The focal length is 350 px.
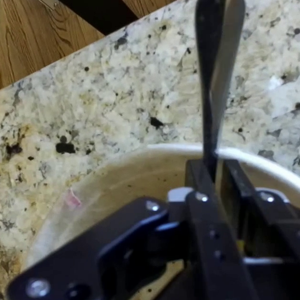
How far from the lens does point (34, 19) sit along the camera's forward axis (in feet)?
4.57

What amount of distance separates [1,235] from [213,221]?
249 millimetres

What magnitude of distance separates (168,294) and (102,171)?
12.4cm

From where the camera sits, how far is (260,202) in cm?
12.5

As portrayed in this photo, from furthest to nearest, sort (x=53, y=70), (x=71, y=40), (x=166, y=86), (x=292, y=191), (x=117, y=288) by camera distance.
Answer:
(x=71, y=40) > (x=53, y=70) > (x=166, y=86) > (x=292, y=191) > (x=117, y=288)

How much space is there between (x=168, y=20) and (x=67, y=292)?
22.0cm

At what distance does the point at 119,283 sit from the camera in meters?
0.11

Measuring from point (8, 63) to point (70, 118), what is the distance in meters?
1.30

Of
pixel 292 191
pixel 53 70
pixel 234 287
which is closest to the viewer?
pixel 234 287

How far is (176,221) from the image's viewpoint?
119 millimetres

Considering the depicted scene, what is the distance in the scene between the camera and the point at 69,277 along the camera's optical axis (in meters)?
0.09

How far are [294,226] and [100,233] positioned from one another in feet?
0.20

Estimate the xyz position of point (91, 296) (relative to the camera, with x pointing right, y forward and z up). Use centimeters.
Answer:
(-1.5, 8.7, -3.7)

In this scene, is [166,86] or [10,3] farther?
[10,3]

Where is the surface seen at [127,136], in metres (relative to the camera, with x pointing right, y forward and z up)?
(-0.017, 0.266, 0.010)

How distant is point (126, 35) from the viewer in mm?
269

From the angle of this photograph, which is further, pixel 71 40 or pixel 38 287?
pixel 71 40

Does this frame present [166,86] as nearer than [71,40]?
Yes

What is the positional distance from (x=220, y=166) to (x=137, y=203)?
0.06 m

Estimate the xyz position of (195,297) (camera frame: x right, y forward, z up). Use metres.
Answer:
(0.010, 0.076, -0.032)

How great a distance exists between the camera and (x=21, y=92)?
0.30 metres

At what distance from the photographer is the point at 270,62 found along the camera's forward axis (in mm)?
232

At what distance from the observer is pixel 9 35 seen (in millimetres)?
1430
